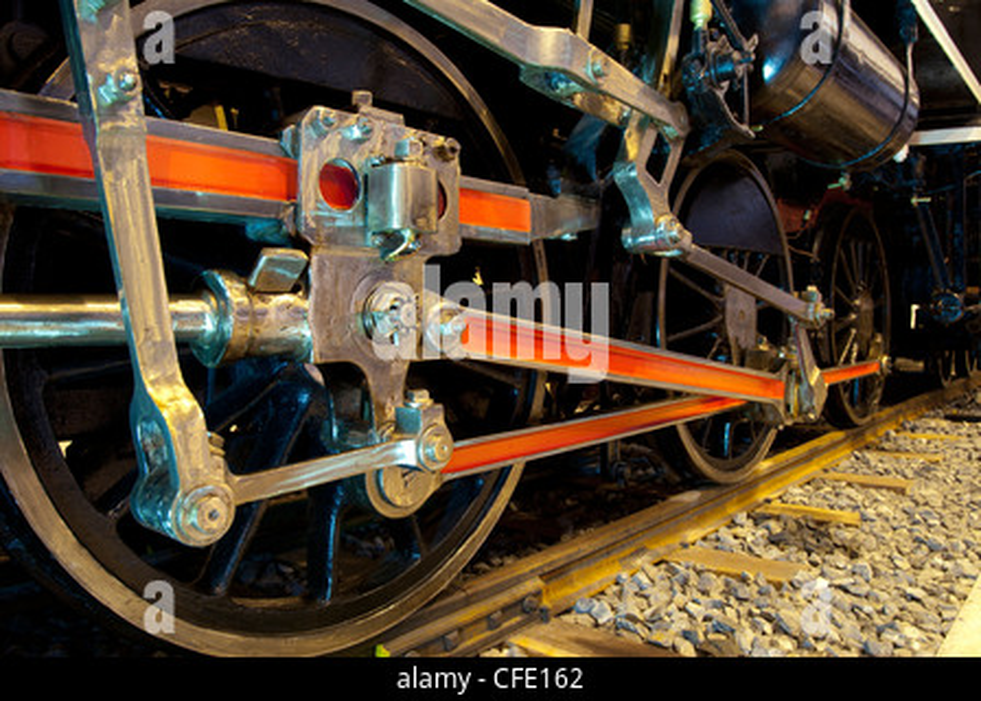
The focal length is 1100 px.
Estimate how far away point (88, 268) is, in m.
2.601
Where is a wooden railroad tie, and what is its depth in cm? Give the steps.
Location: (579, 642)
Endpoints: (513, 636), (675, 656)
Size in pixels = sqrt((675 - 513)^2 + (656 - 636)^2) = 163 px
Actual size ≈ 41.3 cm
Distance from the camera = focal length * actual size / size in pixels = 1100 * 41.3 / 163 = 278.7 cm
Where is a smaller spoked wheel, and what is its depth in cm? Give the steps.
Location: (723, 312)
Endpoints: (719, 483), (728, 154)
Size in pixels = sqrt((728 - 719)^2 + (483 - 154)^2) = 329 px
Actual size ≈ 124.5 cm
Distance from the camera = focal length * actual size / size in pixels = 1100 * 124.5 / 329 = 416.3 cm
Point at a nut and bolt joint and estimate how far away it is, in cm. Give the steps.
Location: (204, 515)
Endpoints: (185, 539), (226, 491)
Size in pixels = sqrt((226 - 185)^2 + (539 - 491)^2) = 63 px
Actual size ≈ 11.7 cm
Distance from the camera = focal length * actual size / size in pixels = 1100 * 11.7 / 63 = 204.3 cm
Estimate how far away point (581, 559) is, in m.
3.189
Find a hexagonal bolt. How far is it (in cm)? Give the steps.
Location: (390, 312)
Endpoints: (375, 340), (404, 285)
Size in pixels = sqrt((404 - 375)^2 + (340 - 285)^2) = 62 px
Actual size ≈ 13.5 cm
Distance from the camera = focal length * actual size / size in pixels = 1100 * 13.5 / 62 = 239.5 cm
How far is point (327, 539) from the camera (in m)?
2.637
